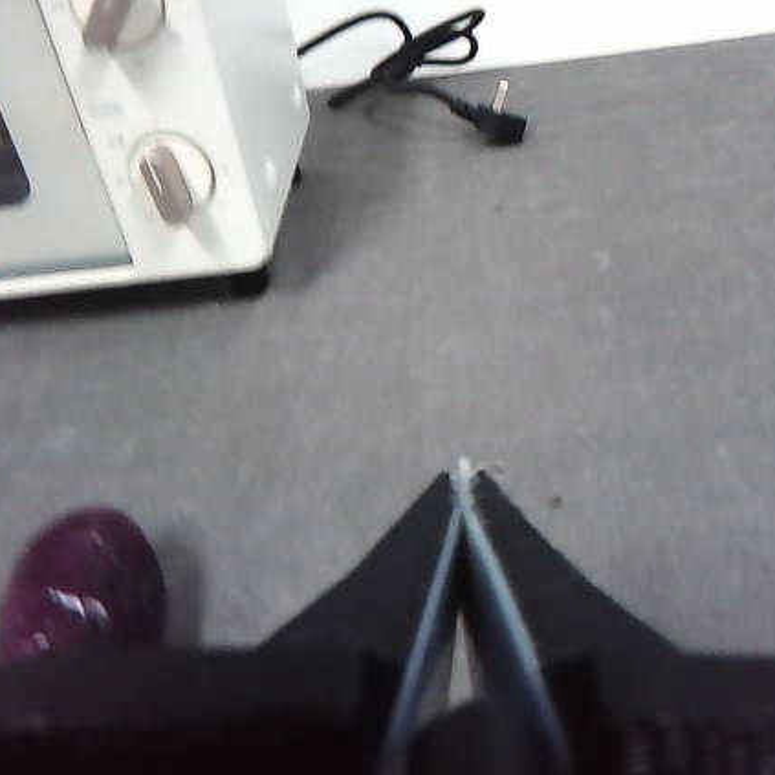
Tell me the gap between the fingertips and the eggplant near column 83, row 585. Give it in millimetres.
Something like 157 mm.
